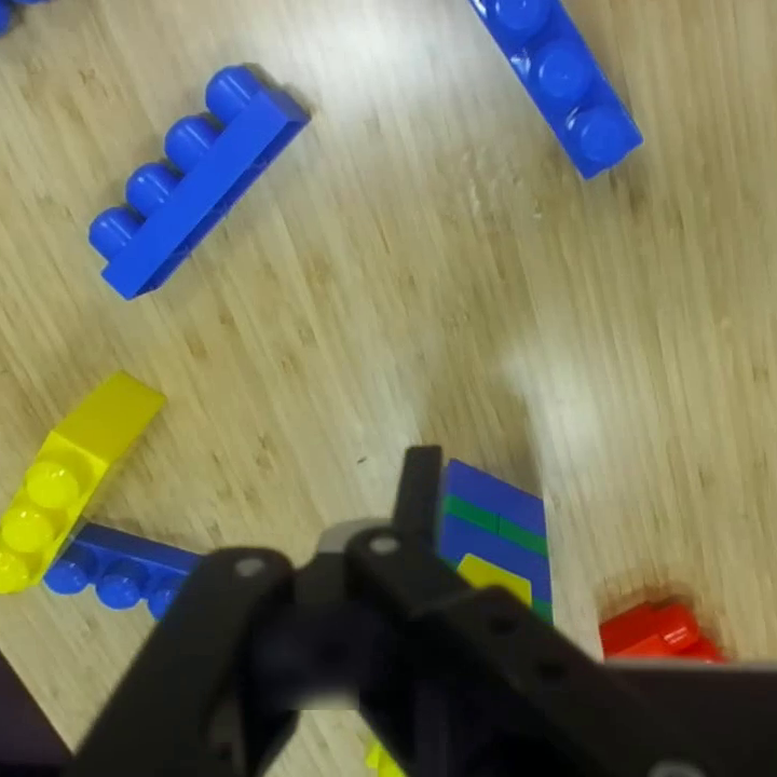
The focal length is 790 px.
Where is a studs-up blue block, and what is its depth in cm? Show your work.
Pixel: (133, 568)
Edge pixels: (110, 608), (131, 534)
Apparent size = √((131 - 110)² + (608 - 534)²) = 77 px
Real size ≈ 4.5 cm
Distance = focal length × real size / apparent size = 790 × 4.5 / 77 = 46.2 cm
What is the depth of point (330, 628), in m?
0.112
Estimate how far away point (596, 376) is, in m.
0.444
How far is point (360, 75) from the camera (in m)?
0.379
